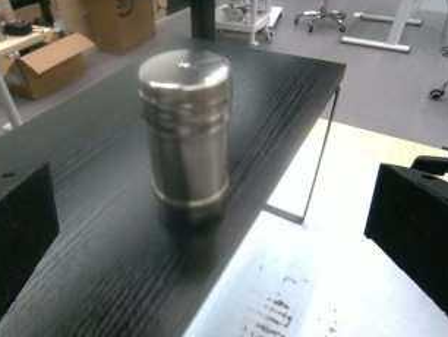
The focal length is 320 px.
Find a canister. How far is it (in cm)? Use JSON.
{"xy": [186, 136], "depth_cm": 13.3}
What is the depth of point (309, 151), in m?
0.55
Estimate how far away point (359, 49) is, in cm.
245.5
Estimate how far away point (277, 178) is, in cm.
20.3
